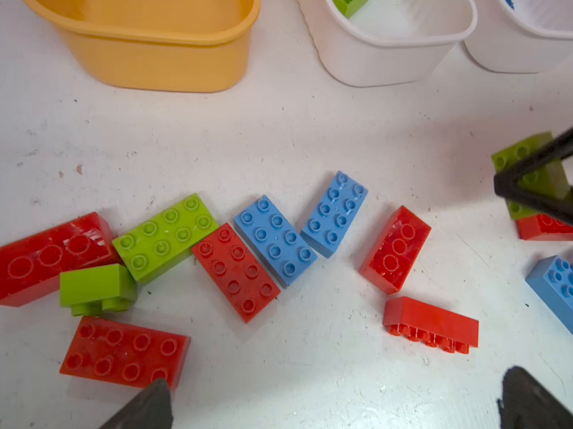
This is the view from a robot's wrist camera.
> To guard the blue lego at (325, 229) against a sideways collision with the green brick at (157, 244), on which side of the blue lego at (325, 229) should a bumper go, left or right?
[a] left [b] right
[a]
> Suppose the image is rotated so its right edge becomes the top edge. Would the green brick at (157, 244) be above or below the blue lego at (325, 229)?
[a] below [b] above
[a]
